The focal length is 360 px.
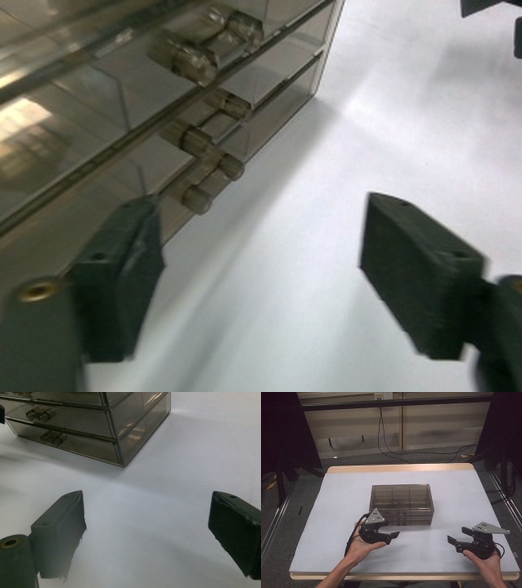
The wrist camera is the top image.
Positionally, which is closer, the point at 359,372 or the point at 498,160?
the point at 359,372

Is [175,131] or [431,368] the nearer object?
[175,131]

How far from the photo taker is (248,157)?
0.637 feet

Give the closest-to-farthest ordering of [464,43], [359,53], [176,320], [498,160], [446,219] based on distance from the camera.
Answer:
[176,320] → [446,219] → [498,160] → [359,53] → [464,43]

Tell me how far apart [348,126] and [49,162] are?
0.186 metres

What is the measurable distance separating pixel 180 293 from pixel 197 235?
1.13 inches

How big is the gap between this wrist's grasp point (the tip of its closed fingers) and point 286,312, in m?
0.057

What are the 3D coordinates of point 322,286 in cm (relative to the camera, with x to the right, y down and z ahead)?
(2.7, 4.0, 16.1)

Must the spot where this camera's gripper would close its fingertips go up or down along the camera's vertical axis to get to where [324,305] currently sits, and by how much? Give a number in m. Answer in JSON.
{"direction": "down", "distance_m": 0.040}

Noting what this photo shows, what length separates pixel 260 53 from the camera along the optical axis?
0.149 metres

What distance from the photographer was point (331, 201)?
0.191 m

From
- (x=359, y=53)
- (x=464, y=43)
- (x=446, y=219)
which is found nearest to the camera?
(x=446, y=219)

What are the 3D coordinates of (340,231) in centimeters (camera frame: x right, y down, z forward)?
(3.9, 1.7, 18.1)

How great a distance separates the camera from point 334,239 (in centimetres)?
17.7

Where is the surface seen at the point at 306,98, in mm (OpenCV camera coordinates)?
(28, -62, 230)

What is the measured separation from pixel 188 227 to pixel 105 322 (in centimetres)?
10.4

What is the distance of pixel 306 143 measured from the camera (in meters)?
0.214

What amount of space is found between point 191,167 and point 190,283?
5.0 cm

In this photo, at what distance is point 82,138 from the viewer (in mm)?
90

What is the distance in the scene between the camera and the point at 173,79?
110 mm

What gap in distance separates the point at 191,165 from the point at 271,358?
82 millimetres

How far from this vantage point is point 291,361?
140 millimetres

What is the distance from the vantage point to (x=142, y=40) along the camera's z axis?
0.303ft

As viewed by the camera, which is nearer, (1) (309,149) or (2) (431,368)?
(2) (431,368)

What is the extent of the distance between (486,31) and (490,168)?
0.603 feet

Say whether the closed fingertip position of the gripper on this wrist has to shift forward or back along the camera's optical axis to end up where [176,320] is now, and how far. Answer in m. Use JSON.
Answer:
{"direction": "forward", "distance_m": 0.026}

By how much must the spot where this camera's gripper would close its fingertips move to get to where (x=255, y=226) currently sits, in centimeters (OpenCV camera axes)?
(-0.2, 0.7, 6.0)
